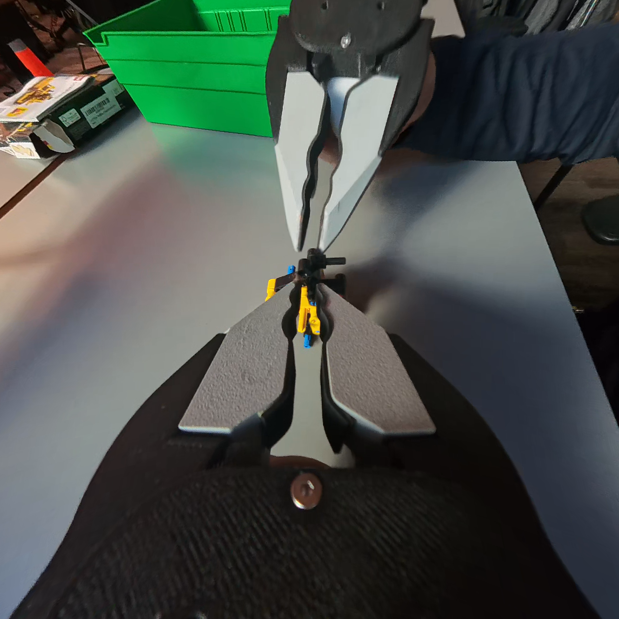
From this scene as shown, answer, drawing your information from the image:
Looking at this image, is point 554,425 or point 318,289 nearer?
point 318,289

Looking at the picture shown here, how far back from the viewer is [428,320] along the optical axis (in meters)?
0.19

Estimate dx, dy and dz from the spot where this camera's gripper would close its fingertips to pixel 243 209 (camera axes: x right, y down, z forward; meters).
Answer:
(-0.070, -0.092, 0.123)

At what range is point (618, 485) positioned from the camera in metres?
0.13

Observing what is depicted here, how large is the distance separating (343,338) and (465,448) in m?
0.05

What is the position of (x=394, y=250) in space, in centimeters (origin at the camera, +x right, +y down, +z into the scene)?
(7.4, -5.1, 22.5)

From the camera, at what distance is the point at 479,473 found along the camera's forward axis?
5.6 cm

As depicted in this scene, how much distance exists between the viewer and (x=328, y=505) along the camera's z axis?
0.05m

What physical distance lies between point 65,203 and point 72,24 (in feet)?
18.16

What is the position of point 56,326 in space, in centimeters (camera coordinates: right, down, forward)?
(-21.5, 1.5, 22.1)

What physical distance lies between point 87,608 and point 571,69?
0.40 metres

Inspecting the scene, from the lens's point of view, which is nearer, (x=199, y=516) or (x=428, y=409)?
(x=199, y=516)

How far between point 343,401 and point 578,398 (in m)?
0.17

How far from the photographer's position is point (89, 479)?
15.8 cm

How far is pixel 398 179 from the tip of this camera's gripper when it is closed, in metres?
0.20

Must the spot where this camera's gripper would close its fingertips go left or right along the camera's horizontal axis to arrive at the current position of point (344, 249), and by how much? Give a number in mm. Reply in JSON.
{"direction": "right", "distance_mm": 32}

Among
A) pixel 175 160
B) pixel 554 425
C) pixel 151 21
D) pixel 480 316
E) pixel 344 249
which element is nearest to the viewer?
pixel 554 425

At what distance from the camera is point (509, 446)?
0.14 metres

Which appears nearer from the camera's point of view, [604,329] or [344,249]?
[344,249]

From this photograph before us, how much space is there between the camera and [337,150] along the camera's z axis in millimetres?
200

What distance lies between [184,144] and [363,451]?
436 mm

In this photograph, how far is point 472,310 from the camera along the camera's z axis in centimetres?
18.9

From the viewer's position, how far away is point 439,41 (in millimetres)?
227

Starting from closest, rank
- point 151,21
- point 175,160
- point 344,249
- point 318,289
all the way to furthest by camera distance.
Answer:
point 318,289 → point 344,249 → point 175,160 → point 151,21

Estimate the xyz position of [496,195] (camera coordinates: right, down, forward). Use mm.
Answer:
(177, -108, 246)

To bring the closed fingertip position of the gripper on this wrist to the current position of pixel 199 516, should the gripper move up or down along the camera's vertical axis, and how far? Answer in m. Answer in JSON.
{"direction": "down", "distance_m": 0.052}

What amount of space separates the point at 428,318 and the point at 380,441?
0.483 ft
